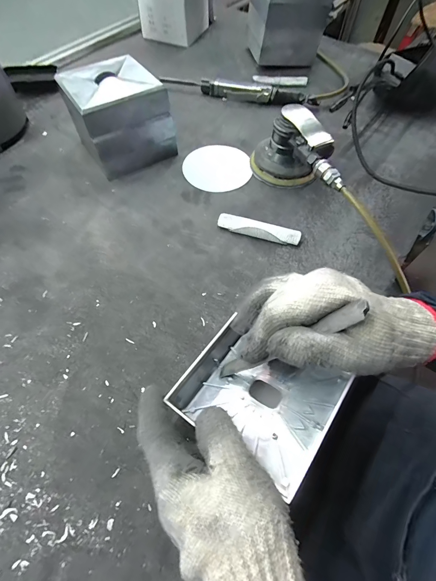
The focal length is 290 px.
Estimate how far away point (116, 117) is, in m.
0.422
